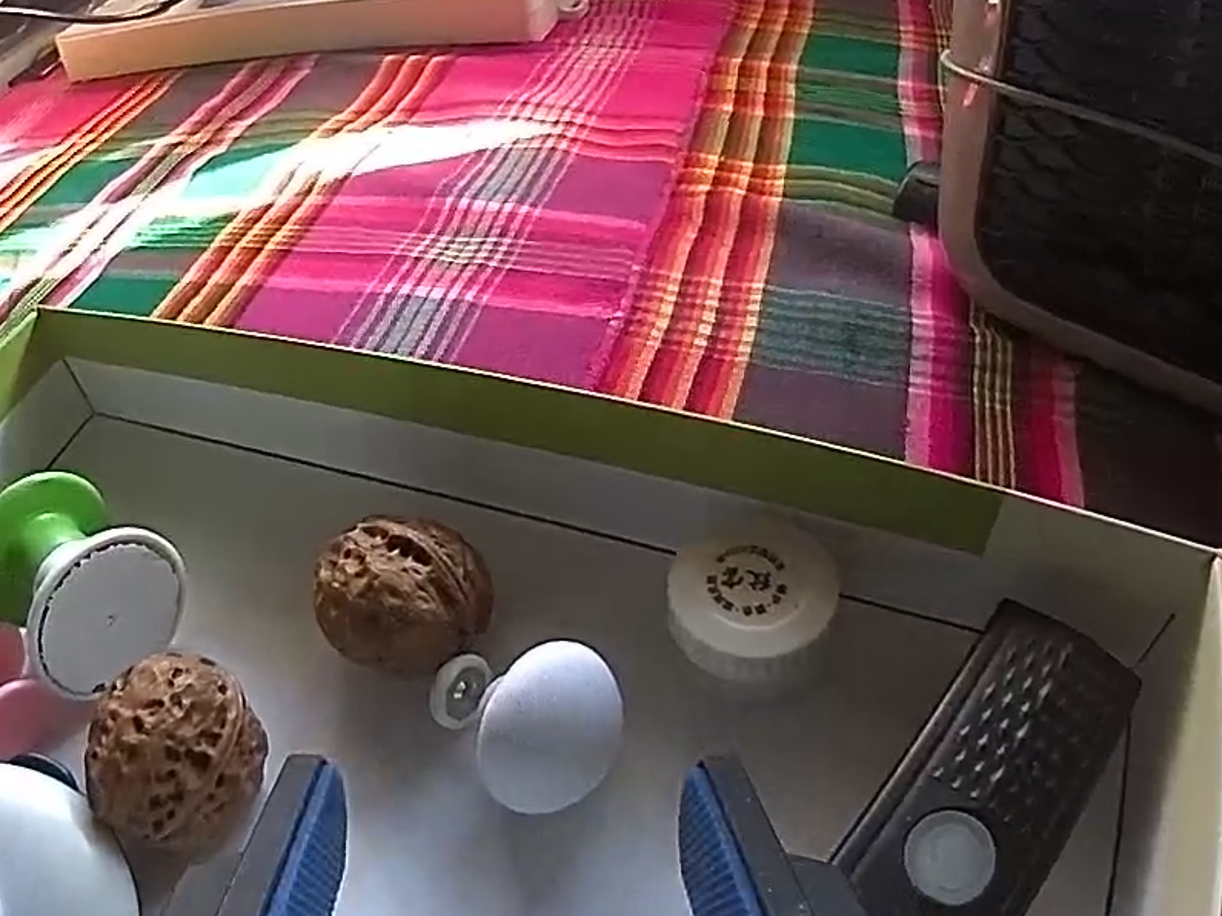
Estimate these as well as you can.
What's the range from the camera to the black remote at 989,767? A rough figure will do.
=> Maybe 11 centimetres.
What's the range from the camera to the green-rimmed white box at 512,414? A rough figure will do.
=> Maybe 16 centimetres.
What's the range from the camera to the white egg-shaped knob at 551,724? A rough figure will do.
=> Maybe 13 centimetres.
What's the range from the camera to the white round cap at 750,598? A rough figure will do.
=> Maybe 14 centimetres.
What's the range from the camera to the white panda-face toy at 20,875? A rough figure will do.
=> Maybe 12 centimetres.
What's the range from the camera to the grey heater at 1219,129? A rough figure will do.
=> Maybe 13 centimetres.
